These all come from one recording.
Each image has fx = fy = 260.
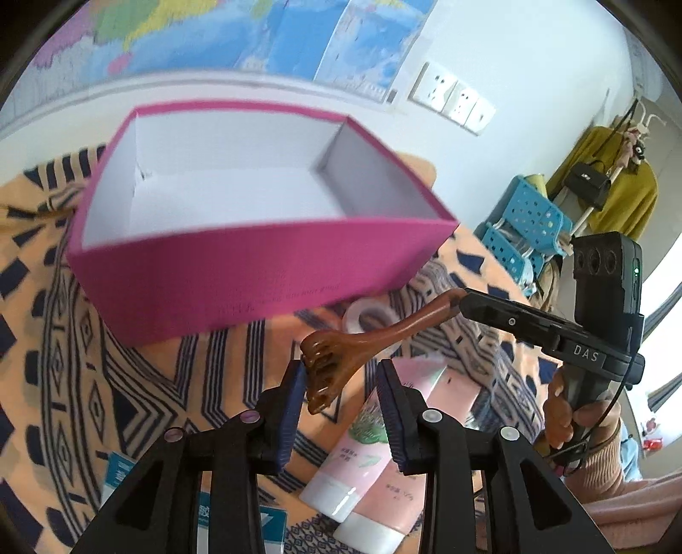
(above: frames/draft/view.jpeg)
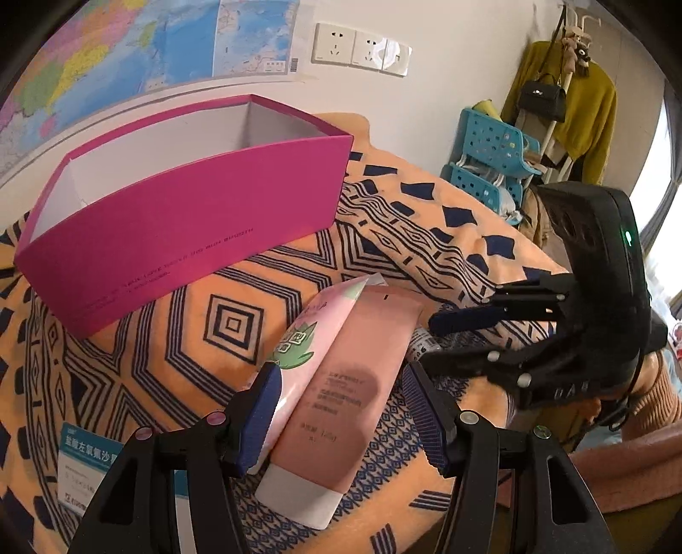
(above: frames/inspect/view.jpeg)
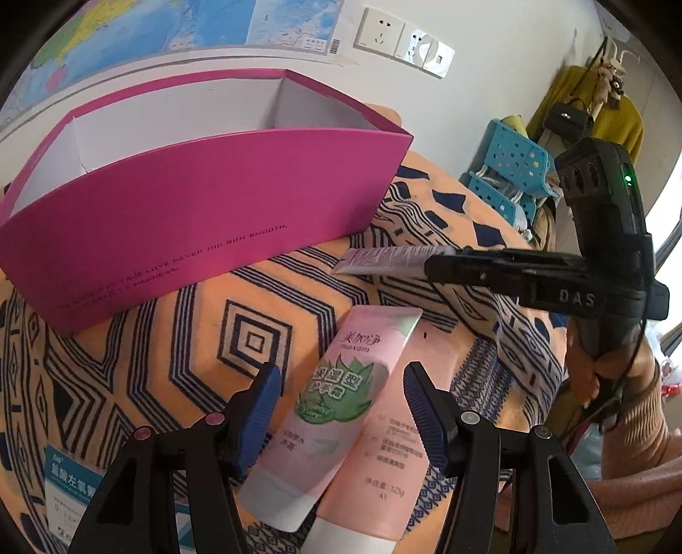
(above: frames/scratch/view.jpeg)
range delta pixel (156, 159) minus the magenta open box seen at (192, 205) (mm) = -33
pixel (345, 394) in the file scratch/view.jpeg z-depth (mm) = 114
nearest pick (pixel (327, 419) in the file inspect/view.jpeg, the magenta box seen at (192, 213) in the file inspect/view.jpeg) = pixel (327, 419) in the file inspect/view.jpeg
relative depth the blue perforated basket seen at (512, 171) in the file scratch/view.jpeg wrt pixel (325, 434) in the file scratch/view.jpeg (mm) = 504
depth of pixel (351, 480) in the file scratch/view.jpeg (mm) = 96
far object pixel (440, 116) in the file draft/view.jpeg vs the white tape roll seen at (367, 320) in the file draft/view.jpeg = pixel (440, 116) in the file draft/view.jpeg
